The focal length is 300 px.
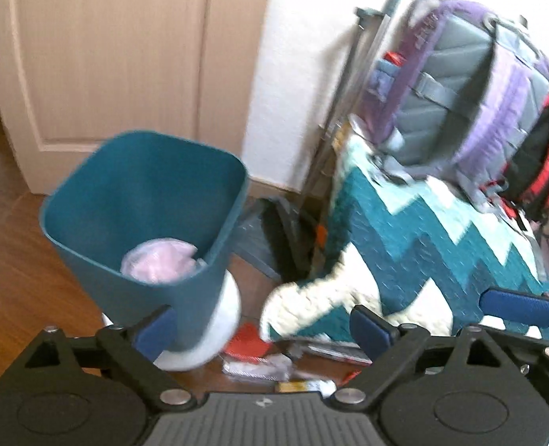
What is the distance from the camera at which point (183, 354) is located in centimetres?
49.9

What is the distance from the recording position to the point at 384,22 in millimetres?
521

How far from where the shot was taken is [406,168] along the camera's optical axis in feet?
1.887

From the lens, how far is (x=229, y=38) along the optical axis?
1.794 ft

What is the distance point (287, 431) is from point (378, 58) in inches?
27.98

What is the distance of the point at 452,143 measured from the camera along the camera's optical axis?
1.607ft

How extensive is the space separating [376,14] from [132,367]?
702 mm

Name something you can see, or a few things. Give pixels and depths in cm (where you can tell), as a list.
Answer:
- purple backpack (465, 92): 43.5 cm
- dark dustpan (266, 235): 89.1 cm
- beige door (115, 53): 53.0 cm
- crumpled pink bag (161, 265)
- red packet (248, 340): 70.5 cm

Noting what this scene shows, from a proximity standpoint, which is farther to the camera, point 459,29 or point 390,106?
point 390,106

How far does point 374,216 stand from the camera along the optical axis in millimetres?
495

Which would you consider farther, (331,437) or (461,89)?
(461,89)

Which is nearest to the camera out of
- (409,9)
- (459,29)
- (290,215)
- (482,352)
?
(482,352)

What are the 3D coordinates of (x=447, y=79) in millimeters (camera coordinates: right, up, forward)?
(314, 265, 434)

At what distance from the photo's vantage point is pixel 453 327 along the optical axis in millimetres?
374

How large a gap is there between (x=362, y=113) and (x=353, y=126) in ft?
0.126

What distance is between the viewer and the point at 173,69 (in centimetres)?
58.7

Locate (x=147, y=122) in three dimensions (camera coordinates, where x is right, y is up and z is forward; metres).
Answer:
(-0.313, 0.254, 0.679)

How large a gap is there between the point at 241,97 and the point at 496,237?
685 mm
